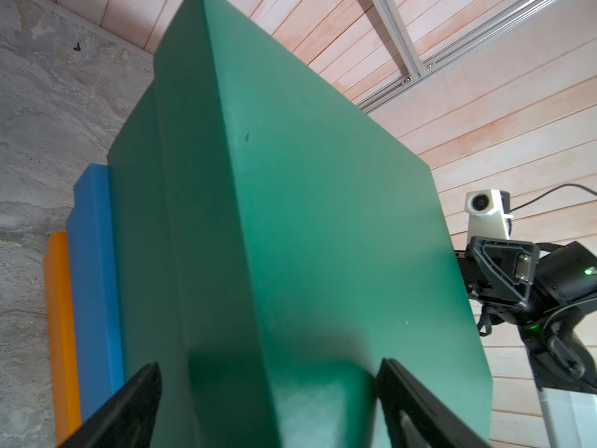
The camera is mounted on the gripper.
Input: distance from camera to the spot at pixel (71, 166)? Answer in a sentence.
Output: The distance between the lens and the spot at pixel (71, 166) is 32.5 cm.
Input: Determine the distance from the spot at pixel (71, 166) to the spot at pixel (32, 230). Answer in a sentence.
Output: From the spot at pixel (71, 166) to the spot at pixel (32, 230) it is 9.8 cm.
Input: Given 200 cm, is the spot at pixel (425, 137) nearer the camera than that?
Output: Yes.
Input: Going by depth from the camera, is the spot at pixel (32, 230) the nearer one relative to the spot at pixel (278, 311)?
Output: No.
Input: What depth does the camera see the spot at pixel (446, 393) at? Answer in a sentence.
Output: The z-distance from the camera to the spot at pixel (446, 393) is 16.6 cm.
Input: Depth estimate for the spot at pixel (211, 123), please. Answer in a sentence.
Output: Judging by eye, the spot at pixel (211, 123) is 8.0 cm from the camera.
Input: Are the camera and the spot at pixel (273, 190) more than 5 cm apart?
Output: Yes.
